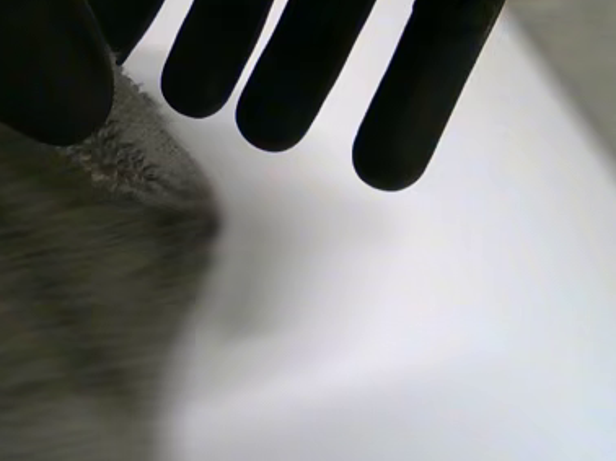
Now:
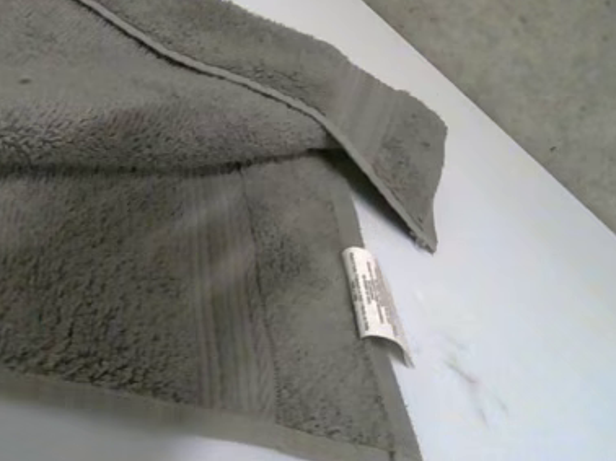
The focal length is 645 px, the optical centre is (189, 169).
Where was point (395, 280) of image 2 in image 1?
out of view
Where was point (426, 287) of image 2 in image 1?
out of view
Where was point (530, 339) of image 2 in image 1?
out of view
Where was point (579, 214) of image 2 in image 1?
out of view
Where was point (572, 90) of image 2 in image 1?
out of view
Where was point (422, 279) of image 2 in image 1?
out of view
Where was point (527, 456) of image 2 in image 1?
out of view
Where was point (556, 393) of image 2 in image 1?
out of view
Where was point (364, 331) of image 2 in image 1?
out of view
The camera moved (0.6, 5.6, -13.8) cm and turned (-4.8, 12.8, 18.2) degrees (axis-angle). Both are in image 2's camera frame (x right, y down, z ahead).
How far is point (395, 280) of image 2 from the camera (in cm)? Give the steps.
Match in image 1: out of view, so can't triangulate
Estimated depth ≈ 32.1 cm
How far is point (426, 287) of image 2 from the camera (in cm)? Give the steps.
Match in image 1: out of view, so can't triangulate
Estimated depth ≈ 33.3 cm
